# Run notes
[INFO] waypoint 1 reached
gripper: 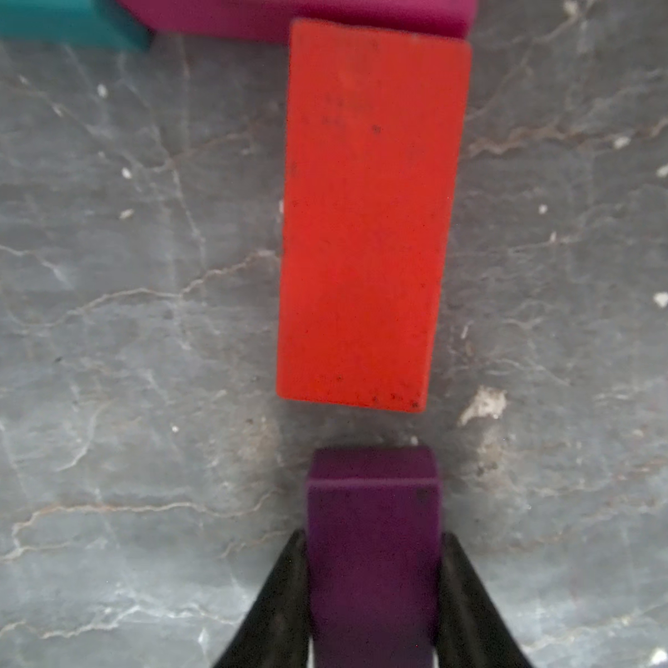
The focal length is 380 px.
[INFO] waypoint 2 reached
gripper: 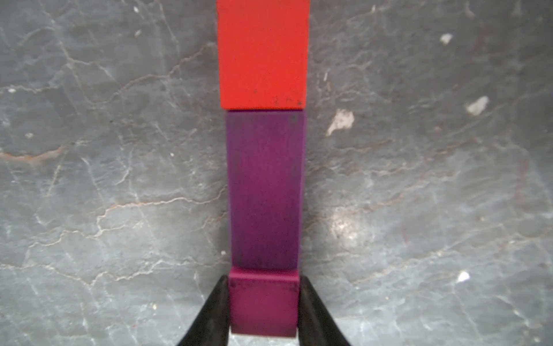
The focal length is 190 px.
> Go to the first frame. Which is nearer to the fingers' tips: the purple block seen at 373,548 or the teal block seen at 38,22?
purple block
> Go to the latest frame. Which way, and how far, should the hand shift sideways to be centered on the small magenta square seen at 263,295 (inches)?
left: 0.1
